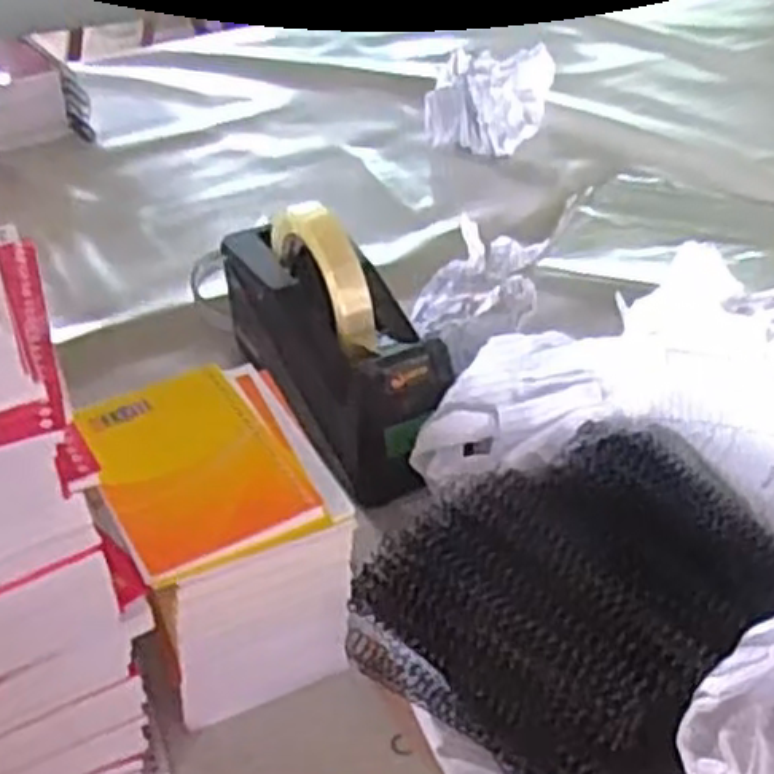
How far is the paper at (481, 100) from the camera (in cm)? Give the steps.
Edge pixels: (423, 100), (547, 100)
Physical size ≈ 11.6 cm
Apparent size = 547 - 423 = 124 px
Focal length ≈ 1060 px
Depth = focal length × physical size / apparent size = 1060 × 11.6 / 124 = 99.2 cm
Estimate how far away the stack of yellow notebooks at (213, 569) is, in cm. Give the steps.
Edge pixels: (180, 372), (299, 688)
Physical size ≈ 16.9 cm
Apparent size = √((299 - 180)² + (688 - 372)²) = 338 px
Depth = focal length × physical size / apparent size = 1060 × 16.9 / 338 = 53.0 cm
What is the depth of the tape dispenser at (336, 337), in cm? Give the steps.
Edge pixels: (234, 232), (424, 485)
Physical size ≈ 19.0 cm
Apparent size = √((424 - 234)² + (485 - 232)²) = 316 px
Depth = focal length × physical size / apparent size = 1060 × 19.0 / 316 = 63.7 cm
